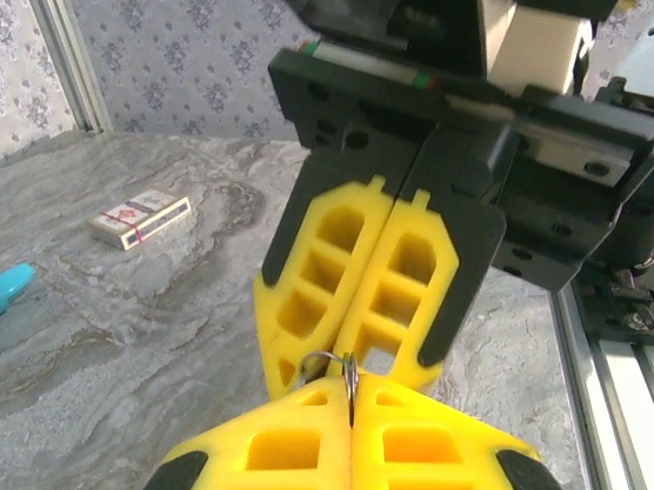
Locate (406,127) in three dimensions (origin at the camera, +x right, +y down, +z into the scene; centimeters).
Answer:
(2.0, -3.0, 11.8)

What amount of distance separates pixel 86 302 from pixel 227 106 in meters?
0.455

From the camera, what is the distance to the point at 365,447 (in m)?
0.066

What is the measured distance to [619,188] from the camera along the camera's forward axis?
0.378 ft

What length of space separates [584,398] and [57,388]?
360 mm

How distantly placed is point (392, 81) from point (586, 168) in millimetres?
54

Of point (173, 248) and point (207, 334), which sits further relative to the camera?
point (173, 248)

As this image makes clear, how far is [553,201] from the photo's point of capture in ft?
0.397

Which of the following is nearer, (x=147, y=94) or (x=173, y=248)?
(x=173, y=248)

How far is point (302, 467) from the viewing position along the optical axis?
0.245 feet

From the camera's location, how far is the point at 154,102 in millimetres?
796

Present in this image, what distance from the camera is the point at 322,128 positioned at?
0.136m

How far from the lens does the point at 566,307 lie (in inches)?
14.34

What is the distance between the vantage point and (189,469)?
0.062 metres

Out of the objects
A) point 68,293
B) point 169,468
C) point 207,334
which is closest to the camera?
point 169,468

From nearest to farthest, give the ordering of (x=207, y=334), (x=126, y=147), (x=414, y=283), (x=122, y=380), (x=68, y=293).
1. (x=414, y=283)
2. (x=122, y=380)
3. (x=207, y=334)
4. (x=68, y=293)
5. (x=126, y=147)

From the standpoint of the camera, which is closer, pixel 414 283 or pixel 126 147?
pixel 414 283

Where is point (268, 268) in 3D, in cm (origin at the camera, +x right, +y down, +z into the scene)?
(-1.5, 0.6, 11.8)

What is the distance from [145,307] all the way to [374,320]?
0.333 metres

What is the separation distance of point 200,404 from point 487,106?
0.903 ft

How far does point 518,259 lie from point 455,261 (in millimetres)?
49

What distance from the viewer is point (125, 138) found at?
712 mm

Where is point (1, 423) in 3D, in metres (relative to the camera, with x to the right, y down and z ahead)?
(-0.214, 0.118, 0.312)
